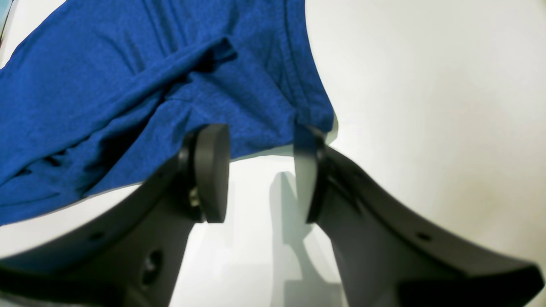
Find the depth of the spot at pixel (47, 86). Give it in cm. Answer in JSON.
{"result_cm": 32.7}
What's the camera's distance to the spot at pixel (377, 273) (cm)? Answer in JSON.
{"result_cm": 6.0}
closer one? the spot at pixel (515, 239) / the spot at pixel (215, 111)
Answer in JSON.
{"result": "spot at pixel (515, 239)"}
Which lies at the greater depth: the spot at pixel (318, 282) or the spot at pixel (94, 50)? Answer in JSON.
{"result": "spot at pixel (94, 50)"}
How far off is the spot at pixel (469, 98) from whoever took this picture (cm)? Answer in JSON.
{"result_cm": 12.9}
